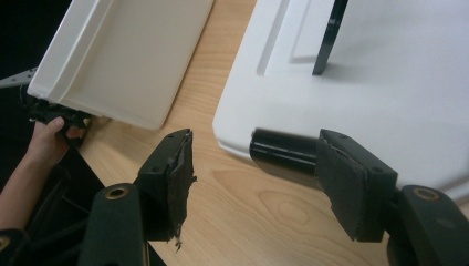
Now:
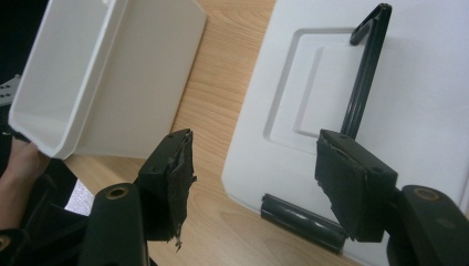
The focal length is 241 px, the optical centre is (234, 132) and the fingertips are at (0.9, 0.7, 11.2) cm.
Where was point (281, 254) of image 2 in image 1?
[276, 206]
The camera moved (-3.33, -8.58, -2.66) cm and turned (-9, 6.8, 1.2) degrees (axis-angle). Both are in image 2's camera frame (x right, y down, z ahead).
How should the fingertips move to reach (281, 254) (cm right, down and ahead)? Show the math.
Same point in image 1: (276, 206)
Lens distortion: small
Corrected for the turn = (276, 206) rotated by (9, -6.8, -1.2) degrees = (247, 165)
Disparity in y = 165 - 254 = -89 px
Pixels from centre = 165 - 132 = 33 px
Depth = (focal length × move down - pixels from centre × move ahead) / disparity = (241 × (-8.58) - 33 × (-2.66)) / (-89) = (-2067.78 - (-87.78)) / (-89) = -1980 / (-89) = 22.2 cm
Right of the camera = (x - centre x) × depth / focal length = (281 - 234) × 22.2 / 241 = 4.3 cm
Down from the camera = (y - centre y) × depth / focal length = (254 - 132) × 22.2 / 241 = 11.2 cm
Offset = (right, down, depth) - fingertips = (4.3, 11.2, 22.2) - (0.9, 0.7, 11.2) = (3.4, 10.5, 11.0) cm
Is that point where the fingertips would close? no
